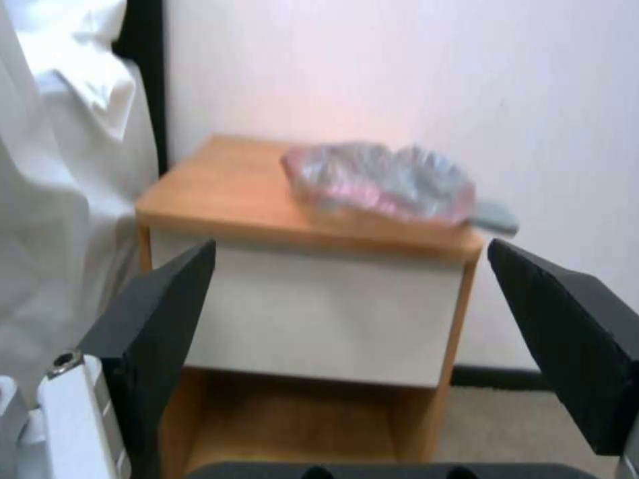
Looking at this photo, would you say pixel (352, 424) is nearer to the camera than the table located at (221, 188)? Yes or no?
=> no
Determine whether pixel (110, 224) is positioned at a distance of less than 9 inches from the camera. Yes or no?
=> no
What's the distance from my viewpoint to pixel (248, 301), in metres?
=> 0.385 metres
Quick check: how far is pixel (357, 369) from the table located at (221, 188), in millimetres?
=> 244 millimetres
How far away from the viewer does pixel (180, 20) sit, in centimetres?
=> 59.1 centimetres
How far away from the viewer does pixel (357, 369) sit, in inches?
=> 16.5 inches
